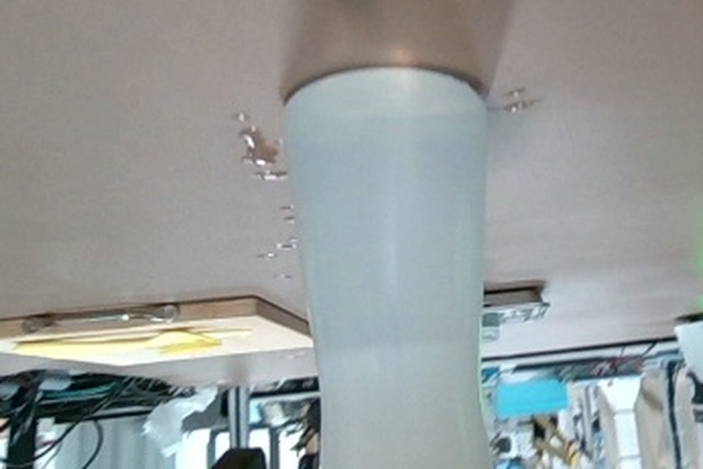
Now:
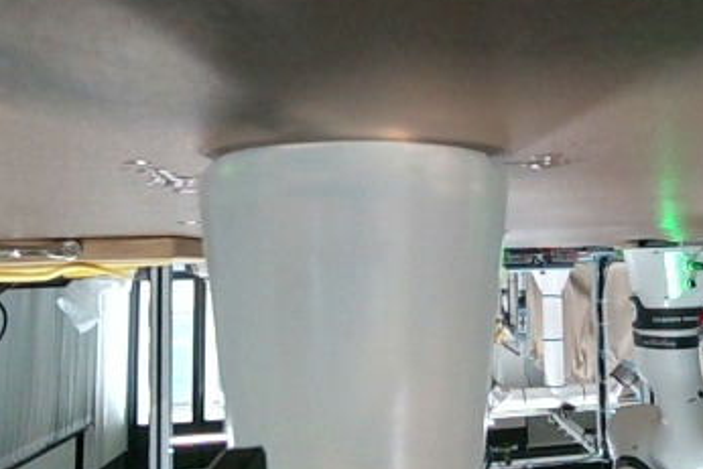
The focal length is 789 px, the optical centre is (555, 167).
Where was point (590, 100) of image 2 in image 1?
[510, 4]
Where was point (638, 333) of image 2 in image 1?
[698, 410]
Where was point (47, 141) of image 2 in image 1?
[186, 86]
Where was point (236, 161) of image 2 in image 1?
[302, 92]
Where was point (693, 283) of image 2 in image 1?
out of view
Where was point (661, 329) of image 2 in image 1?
out of view
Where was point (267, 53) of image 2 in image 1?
out of view
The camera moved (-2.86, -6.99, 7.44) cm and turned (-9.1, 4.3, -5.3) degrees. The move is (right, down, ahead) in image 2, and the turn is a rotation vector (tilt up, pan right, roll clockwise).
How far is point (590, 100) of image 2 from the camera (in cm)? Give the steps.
Same point in image 1: (510, 4)
Lens distortion: small
Corrected for the turn = (510, 4) rotated by (9.1, -4.3, 5.3) degrees = (469, -140)
Disparity in y = -140 − 100 = -240 px
Pixels from centre = -140 − 167 = -307 px
Depth = (focal length × move down − pixels from centre × move ahead) ÷ disparity = (789 × (-6.99) − (-307) × 7.44) ÷ (-240) = (-5515.11 − (-2284.08)) ÷ (-240) = -3231.03 ÷ (-240) = 13.5 cm
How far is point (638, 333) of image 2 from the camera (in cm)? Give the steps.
Same point in image 1: (698, 410)
Lens distortion: small
Corrected for the turn = (698, 410) rotated by (9.1, -4.3, 5.3) degrees = (617, 285)
Disparity in y = 285 − 333 = -48 px
Pixels from centre = 285 − 167 = 118 px
Depth = (focal length × move down − pixels from centre × move ahead) ÷ disparity = (789 × (-6.99) − 118 × 7.44) ÷ (-48) = (-5515.11 − 877.92) ÷ (-48) = -6393.03 ÷ (-48) = 133.2 cm
